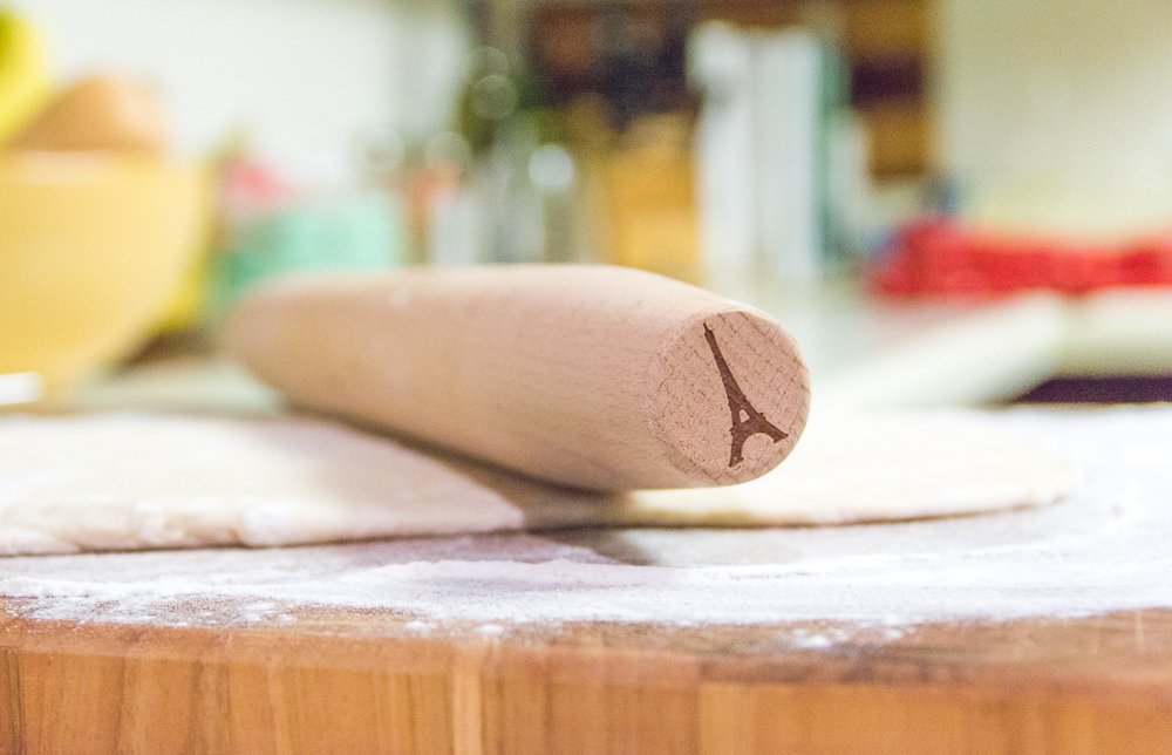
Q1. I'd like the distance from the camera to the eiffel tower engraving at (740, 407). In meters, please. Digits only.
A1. 0.367

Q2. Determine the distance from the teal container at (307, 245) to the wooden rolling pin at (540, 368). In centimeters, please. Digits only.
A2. 105.9

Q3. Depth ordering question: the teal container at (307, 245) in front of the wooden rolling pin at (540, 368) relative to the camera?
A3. No

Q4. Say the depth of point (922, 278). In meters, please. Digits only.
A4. 1.615

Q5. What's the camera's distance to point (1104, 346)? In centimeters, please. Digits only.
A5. 139.5

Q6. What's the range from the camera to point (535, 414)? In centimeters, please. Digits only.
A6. 40.8

